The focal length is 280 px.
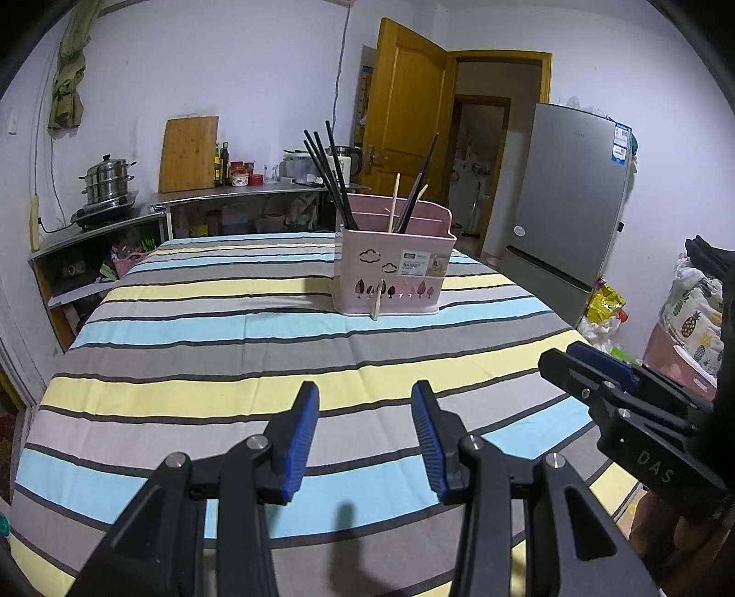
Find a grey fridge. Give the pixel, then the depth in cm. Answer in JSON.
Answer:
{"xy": [570, 193], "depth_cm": 89.7}

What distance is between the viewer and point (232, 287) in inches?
14.85

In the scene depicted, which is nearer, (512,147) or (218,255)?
(218,255)

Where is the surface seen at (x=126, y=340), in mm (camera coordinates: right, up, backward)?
(-281, -29, -246)

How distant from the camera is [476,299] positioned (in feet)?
1.429

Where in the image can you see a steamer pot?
(108, 179)

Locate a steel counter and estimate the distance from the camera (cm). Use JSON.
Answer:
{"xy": [200, 194], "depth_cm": 106.7}

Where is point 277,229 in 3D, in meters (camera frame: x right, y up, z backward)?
(-0.529, 0.529, -1.624)

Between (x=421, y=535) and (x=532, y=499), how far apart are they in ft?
0.394

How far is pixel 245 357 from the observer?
26.5cm

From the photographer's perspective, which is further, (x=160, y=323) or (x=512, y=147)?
(x=512, y=147)

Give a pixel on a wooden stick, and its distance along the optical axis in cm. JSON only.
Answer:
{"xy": [377, 302], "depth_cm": 35.3}

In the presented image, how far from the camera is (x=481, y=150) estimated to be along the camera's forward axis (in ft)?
11.045

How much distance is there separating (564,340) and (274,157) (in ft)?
5.842

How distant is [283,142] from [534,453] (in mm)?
1899

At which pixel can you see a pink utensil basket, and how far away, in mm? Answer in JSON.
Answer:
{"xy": [393, 271], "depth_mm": 345}

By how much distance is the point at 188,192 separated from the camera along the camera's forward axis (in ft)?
3.776

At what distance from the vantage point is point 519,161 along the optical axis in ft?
7.786

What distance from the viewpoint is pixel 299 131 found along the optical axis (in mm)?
1516

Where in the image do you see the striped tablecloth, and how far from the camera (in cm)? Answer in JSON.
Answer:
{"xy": [230, 331], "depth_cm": 29.4}

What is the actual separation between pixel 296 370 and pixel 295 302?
128 mm

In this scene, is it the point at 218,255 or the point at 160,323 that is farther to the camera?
the point at 218,255

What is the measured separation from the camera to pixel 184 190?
1.216 meters
